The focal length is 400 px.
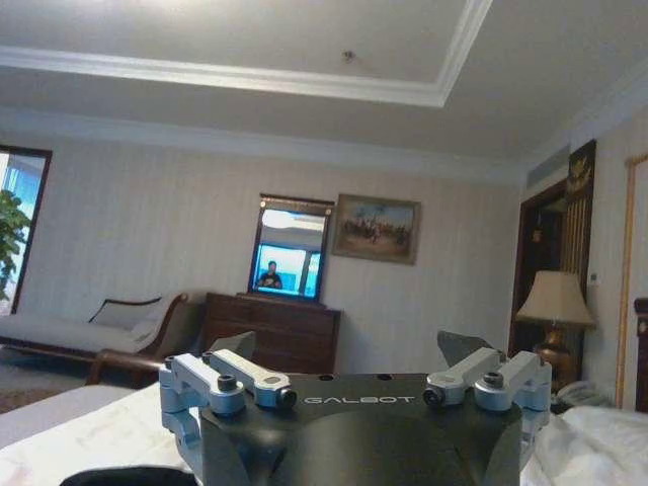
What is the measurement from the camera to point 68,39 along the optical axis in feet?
9.643

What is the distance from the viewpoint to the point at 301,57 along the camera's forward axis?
2766 mm

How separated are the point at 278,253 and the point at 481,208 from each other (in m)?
1.988

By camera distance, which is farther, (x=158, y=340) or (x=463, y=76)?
(x=158, y=340)

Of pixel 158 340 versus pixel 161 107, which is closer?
pixel 158 340

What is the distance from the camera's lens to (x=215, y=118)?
3753 mm

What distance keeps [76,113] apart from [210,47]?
2.192 meters

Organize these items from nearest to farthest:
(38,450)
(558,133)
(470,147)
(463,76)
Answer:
(38,450), (463,76), (558,133), (470,147)

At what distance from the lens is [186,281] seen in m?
3.899

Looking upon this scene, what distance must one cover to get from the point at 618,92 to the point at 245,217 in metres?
3.061

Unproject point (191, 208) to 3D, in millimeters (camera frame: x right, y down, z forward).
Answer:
(-1335, -399, 3991)

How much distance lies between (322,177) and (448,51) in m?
1.744

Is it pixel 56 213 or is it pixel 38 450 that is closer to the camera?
pixel 38 450

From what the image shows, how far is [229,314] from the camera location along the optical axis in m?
3.345

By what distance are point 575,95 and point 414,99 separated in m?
1.045

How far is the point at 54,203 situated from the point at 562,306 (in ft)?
15.151

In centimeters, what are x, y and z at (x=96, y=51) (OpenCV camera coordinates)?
(-175.1, -150.9, 303.3)

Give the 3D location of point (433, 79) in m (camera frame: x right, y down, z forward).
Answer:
(0.773, -1.199, 2.826)

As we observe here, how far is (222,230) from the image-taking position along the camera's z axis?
394.1cm

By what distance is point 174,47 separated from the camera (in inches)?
111.86

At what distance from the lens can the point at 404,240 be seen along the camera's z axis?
381.2cm

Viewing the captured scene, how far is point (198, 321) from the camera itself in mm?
3608

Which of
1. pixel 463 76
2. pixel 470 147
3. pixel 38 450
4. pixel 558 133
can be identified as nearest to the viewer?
pixel 38 450
